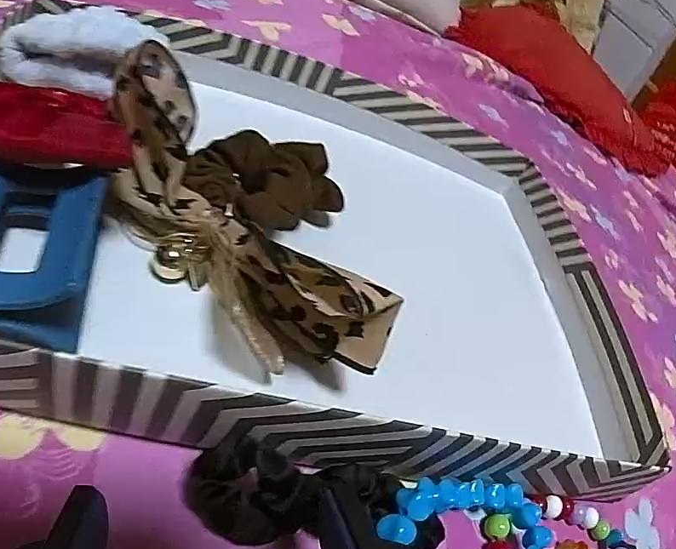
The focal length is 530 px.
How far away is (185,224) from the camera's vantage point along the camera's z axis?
7.03 inches

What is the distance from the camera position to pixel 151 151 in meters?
0.17

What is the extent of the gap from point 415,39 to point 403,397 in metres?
0.51

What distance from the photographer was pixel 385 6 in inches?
31.95

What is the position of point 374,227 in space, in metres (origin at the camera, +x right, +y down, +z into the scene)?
(0.018, -0.023, 0.259)

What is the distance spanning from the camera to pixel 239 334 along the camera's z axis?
177 millimetres

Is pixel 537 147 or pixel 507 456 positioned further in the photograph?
pixel 537 147

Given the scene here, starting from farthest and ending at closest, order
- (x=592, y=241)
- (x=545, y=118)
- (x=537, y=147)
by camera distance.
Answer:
(x=545, y=118), (x=537, y=147), (x=592, y=241)

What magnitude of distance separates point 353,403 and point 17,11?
24.9 cm

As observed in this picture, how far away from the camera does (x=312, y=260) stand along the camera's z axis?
160mm

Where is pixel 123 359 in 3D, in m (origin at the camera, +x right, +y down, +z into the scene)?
(-0.066, 0.025, 0.149)

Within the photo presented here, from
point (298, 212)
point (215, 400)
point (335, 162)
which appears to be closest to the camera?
point (215, 400)

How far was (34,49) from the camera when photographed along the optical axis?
0.20 m

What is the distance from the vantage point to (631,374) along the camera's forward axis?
23.4 centimetres

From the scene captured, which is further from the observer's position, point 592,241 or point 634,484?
point 592,241

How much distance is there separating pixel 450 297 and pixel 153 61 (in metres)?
0.17

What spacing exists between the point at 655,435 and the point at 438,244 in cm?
14.8

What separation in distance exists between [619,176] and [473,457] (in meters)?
0.66

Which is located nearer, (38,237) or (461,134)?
(38,237)

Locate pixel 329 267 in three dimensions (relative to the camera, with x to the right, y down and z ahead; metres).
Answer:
(-0.002, -0.002, 0.157)

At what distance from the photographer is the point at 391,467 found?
15.6cm

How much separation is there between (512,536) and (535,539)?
0.01 m

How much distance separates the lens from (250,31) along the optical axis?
362 millimetres
